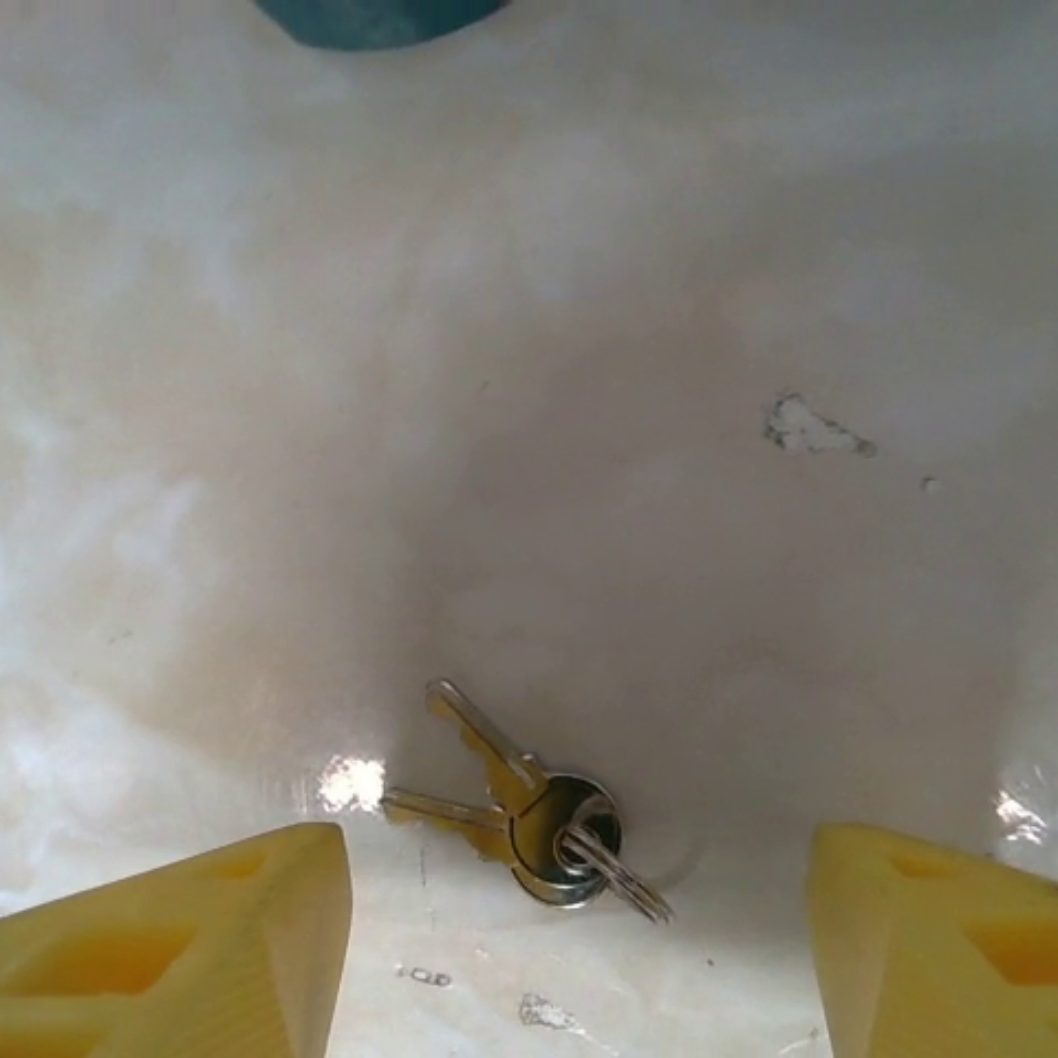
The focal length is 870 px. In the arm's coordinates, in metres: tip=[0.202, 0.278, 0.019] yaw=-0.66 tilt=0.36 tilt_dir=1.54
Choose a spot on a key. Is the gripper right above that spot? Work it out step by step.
Key: pixel (508, 772)
Spot straight below the gripper: (599, 814)
Offset right in the picture ~ -0.011 m
Offset up in the picture ~ 0.004 m
Picture right, in the arm's axes = (cos(yaw), sin(yaw)) = (cos(-0.66), sin(-0.66)) = (0.790, -0.613)
Picture up, in the arm's axes = (-sin(yaw), cos(yaw)) = (0.613, 0.790)
Move = offset right * picture right + offset up * picture up = -0.011 * (0.790, -0.613) + 0.004 * (0.613, 0.790) = (-0.006, 0.010) m
Target = tip + move = (0.202, 0.278) + (-0.006, 0.010) = (0.196, 0.288) m
Distance to move = sqrt((-0.006)**2 + 0.010**2) = 0.012 m
Lined up (within 0.02 m)? 0.012 < 0.02, so yes
